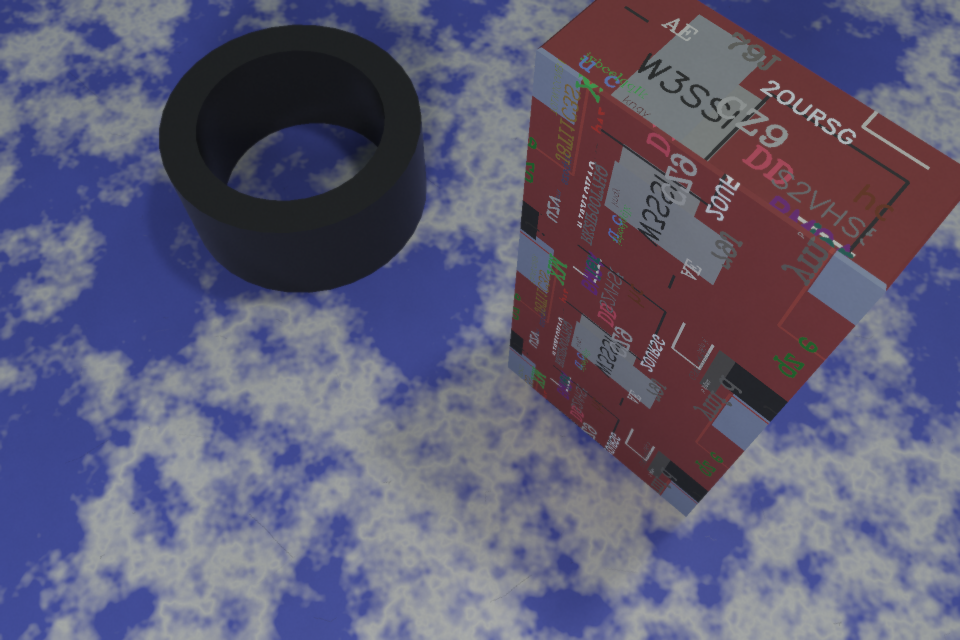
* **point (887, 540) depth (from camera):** 33 centimetres.
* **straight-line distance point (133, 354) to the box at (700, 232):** 25 centimetres.
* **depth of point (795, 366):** 21 centimetres.
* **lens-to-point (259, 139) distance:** 41 centimetres.
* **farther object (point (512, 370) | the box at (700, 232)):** Point (512, 370).
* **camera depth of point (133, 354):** 36 centimetres.
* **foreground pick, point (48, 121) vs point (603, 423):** Point (603, 423).
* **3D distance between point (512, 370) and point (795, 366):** 16 centimetres.
